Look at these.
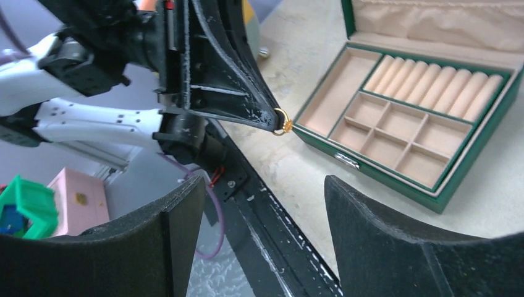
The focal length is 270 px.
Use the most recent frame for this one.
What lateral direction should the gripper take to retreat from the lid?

Left.

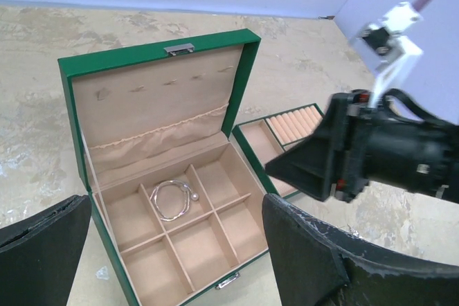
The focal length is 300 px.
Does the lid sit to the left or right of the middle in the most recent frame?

Left.

